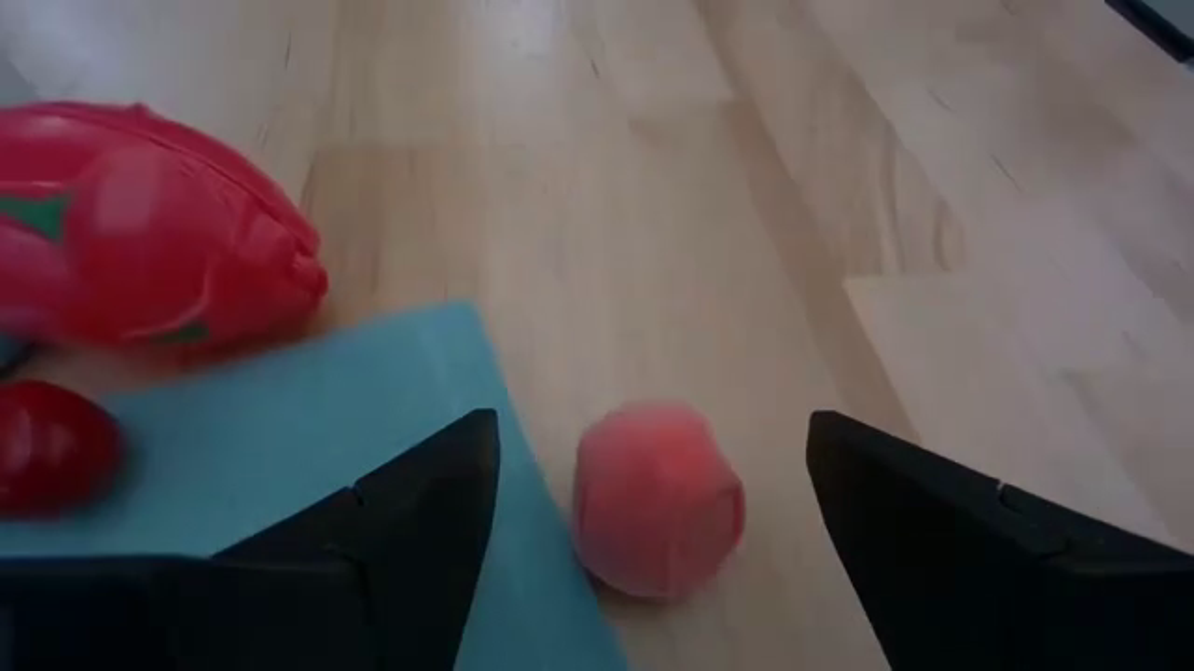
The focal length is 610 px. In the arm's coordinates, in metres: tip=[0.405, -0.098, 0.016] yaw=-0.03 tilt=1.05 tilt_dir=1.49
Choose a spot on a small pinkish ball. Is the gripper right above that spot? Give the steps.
Small pinkish ball: at (657, 502)
Where the gripper would land: (657, 447)
Offset right in the image ≈ -0.001 m
Offset up in the image ≈ -0.013 m
Image right, in the arm's axes = (cos(yaw), sin(yaw)) = (cos(-0.03), sin(-0.03)) = (1.000, -0.030)
Image up, in the arm's axes = (-sin(yaw), cos(yaw)) = (0.030, 1.000)
Move = offset right × image right + offset up × image up = -0.001 × (1.000, -0.030) + (-0.013) × (0.030, 1.000) = (-0.001, -0.013) m
New position = tip + move = (0.405, -0.098) + (-0.001, -0.013) = (0.404, -0.111) m
Length of the move = √((-0.001)² + (-0.013)²) = 0.013 m
Lined up (within 0.02 m)? 0.013 < 0.02, so yes
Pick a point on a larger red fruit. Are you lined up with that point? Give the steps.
Larger red fruit: at (138, 252)
Where the gripper would land: (657, 447)
Offset right in the image ≈ -0.092 m
Offset up in the image ≈ 0.021 m
Image right, in the arm's axes = (cos(yaw), sin(yaw)) = (cos(-0.03), sin(-0.03)) = (1.000, -0.030)
Image up, in the arm's axes = (-sin(yaw), cos(yaw)) = (0.030, 1.000)
Move = offset right × image right + offset up × image up = -0.092 × (1.000, -0.030) + 0.021 × (0.030, 1.000) = (-0.091, 0.024) m
New position = tip + move = (0.405, -0.098) + (-0.091, 0.024) = (0.314, -0.074) m
Length of the move = √((-0.091)² + 0.024²) = 0.094 m
Lined up (within 0.02 m)? 0.094 ≥ 0.02, so no
